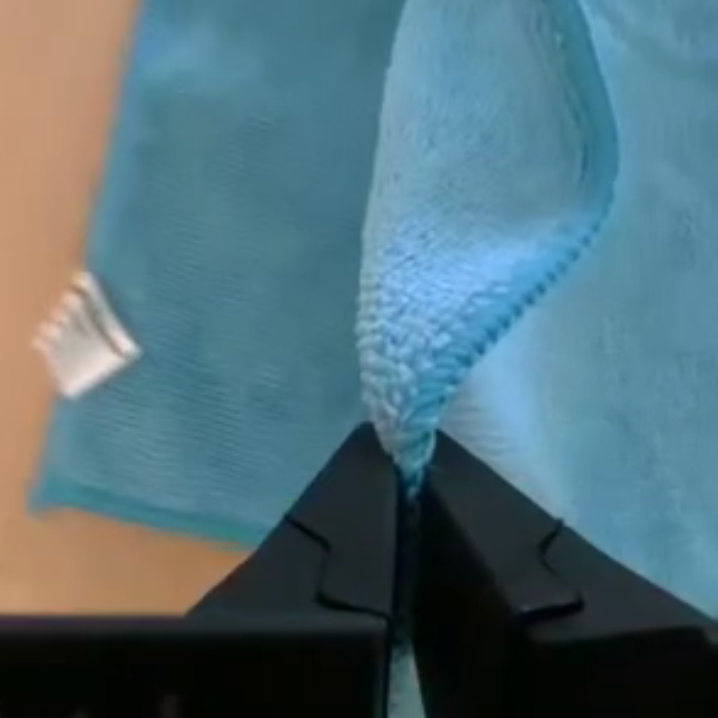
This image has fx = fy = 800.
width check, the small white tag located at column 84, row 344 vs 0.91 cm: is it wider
yes
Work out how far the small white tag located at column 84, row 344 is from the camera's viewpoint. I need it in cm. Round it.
21 cm
